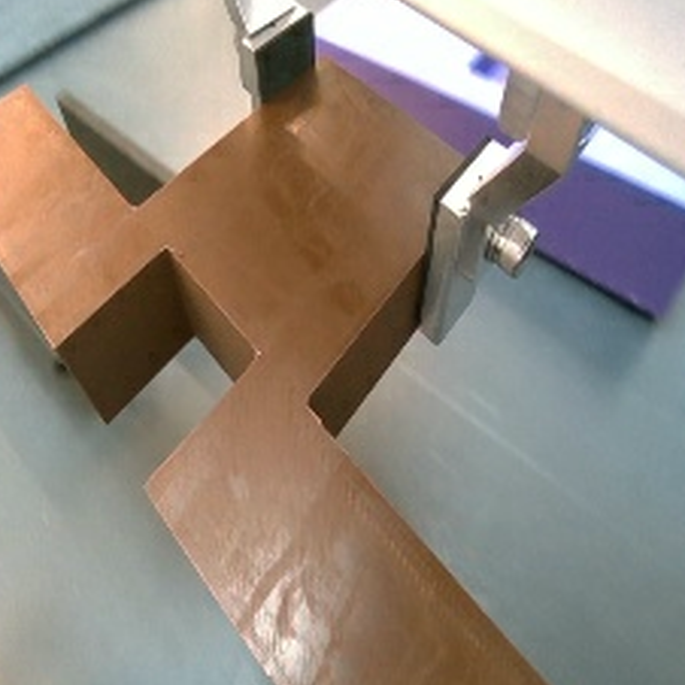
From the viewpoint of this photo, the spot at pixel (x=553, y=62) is 2.6 in away.
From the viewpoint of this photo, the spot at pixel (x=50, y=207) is 4.9 in away.
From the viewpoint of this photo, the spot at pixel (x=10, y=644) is 7.0 in away.
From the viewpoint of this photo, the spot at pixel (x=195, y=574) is 7.4 in away.
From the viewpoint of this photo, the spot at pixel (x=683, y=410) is 8.7 in away.
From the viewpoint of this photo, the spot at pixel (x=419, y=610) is 3.3 in away.
